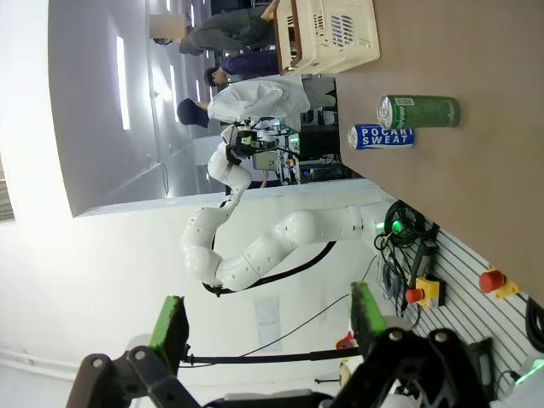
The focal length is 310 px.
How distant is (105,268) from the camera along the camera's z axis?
2022mm

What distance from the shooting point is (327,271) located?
2.105m

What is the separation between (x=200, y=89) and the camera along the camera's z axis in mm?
5756

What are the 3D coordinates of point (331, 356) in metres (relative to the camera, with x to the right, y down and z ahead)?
(0.143, 0.364, 0.664)

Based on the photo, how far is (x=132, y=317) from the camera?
2140 mm

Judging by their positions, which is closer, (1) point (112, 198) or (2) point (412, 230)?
(2) point (412, 230)

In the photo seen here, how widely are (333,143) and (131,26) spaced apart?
111.47 inches

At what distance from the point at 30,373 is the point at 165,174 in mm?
3301

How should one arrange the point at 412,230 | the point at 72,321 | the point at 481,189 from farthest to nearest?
1. the point at 72,321
2. the point at 412,230
3. the point at 481,189

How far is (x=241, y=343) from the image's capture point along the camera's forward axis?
2244mm

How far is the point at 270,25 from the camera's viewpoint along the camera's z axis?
5.496 feet

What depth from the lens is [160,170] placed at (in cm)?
408.5

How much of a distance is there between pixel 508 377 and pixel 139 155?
3.694 m

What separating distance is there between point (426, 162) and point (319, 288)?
174.1 cm

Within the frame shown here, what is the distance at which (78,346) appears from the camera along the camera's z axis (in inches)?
87.51

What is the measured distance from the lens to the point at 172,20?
163.3 cm

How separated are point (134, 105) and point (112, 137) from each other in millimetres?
768

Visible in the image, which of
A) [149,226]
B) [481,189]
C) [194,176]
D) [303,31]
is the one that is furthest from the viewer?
[194,176]

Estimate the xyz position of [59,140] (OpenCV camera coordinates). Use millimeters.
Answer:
(-1532, -467, 1815)

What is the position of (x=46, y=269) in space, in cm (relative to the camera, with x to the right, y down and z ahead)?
(-185.2, 52.7, 200.7)

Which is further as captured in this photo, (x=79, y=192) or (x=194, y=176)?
(x=194, y=176)

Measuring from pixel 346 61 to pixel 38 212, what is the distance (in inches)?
92.03

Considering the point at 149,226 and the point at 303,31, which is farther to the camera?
the point at 149,226
